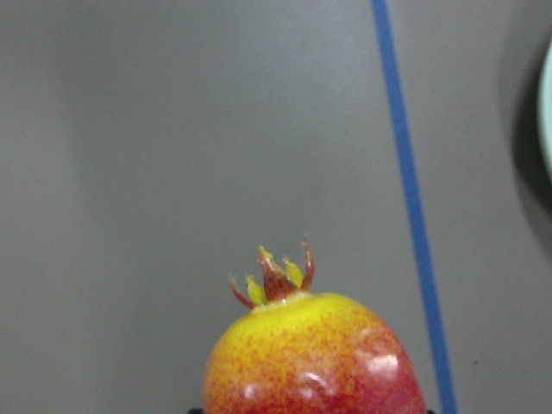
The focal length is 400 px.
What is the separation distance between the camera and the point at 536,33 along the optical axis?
25.9 centimetres

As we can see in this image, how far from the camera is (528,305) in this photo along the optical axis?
0.251 meters

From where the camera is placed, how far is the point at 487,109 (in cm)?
26.0

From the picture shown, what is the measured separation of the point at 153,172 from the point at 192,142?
1.25 inches

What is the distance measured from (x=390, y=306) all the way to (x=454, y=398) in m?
0.069

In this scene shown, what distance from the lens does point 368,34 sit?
0.261m

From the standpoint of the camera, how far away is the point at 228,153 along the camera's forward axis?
0.264 m

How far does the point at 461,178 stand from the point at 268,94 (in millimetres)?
138

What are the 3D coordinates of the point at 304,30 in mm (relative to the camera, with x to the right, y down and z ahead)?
(18, -115, 262)

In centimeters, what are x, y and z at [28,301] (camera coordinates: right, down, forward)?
(-16.1, 6.2, 25.8)

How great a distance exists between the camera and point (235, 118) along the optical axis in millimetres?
263

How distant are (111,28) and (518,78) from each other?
26.9 centimetres

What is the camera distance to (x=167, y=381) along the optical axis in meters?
0.254

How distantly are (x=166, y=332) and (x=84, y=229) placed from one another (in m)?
0.086

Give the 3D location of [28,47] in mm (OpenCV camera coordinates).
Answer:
(-165, -106, 264)

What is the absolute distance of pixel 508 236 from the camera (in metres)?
0.255

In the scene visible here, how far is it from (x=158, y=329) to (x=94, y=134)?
13.3 centimetres

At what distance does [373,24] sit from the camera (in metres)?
0.261
